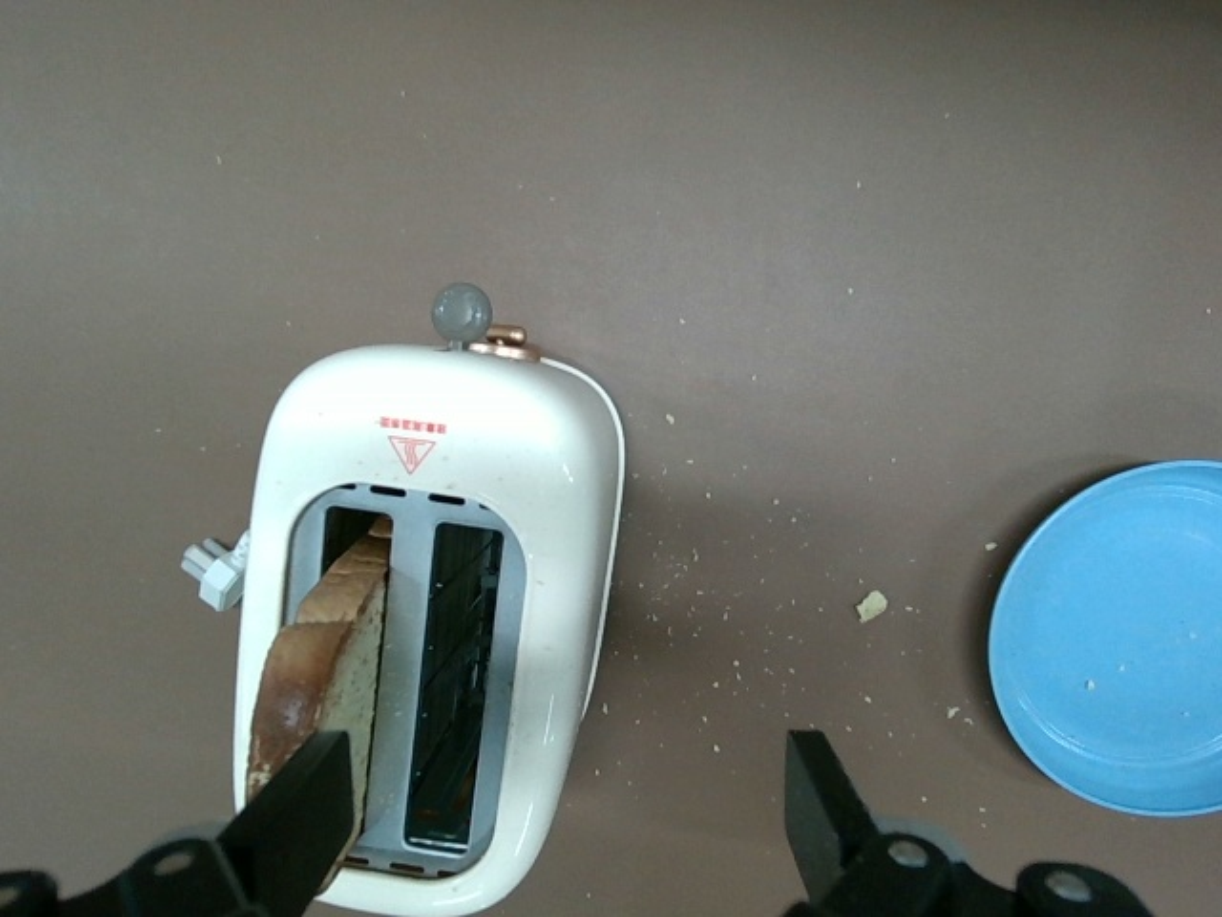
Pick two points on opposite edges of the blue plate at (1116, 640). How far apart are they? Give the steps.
True span ≈ 18.6 cm
Edge pixels: (1104, 480), (1104, 807)
Apparent span = 807 - 480 = 327 px
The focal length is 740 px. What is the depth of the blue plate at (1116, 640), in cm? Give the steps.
Depth = focal length · true span / apparent span = 740 · 18.6 / 327 = 42.1 cm
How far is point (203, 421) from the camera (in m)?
0.435
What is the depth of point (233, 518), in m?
0.440
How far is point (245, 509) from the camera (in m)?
0.439
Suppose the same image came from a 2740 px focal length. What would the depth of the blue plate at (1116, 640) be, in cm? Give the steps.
Depth = focal length · true span / apparent span = 2740 · 18.6 / 327 = 155.9 cm
